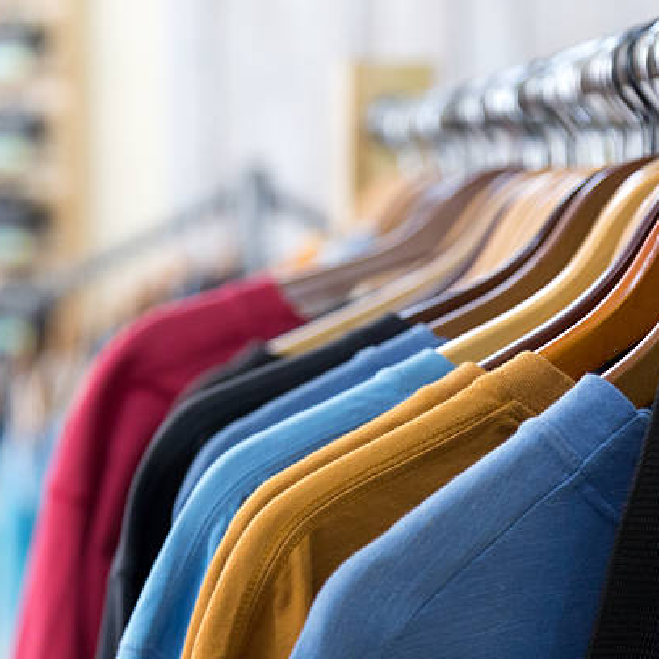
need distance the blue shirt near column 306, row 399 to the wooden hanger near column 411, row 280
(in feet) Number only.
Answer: 0.6
